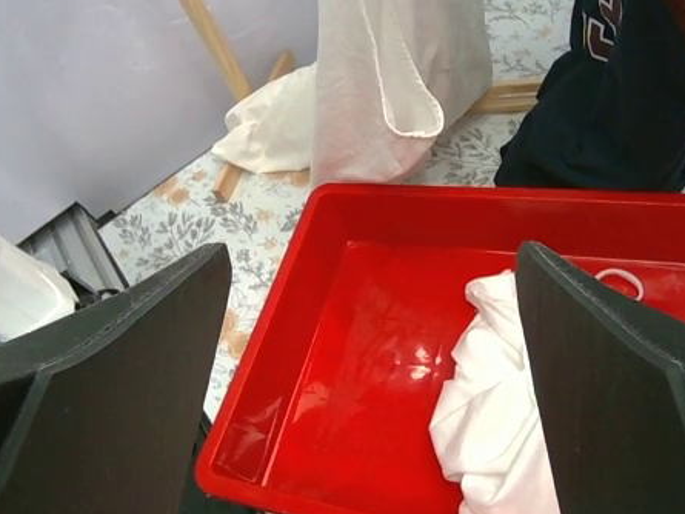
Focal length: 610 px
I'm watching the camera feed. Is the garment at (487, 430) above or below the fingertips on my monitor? below
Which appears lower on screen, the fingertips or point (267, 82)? the fingertips
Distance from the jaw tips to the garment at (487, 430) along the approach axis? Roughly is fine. roughly 0.06m
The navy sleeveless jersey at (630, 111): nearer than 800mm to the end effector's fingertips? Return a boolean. true
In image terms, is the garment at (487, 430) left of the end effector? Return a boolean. false
